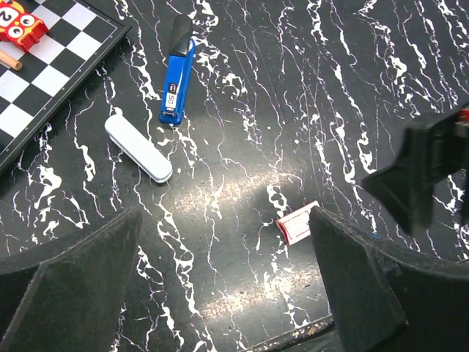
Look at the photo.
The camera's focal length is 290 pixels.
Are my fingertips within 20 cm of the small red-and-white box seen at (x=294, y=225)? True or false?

false

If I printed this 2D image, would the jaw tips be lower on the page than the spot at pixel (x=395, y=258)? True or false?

False.

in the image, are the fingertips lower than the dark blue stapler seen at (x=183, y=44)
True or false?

True.

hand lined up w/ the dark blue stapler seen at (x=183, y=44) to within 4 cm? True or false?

false

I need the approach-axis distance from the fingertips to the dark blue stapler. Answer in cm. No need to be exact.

To be level with the dark blue stapler, the gripper must still advance 32 cm.

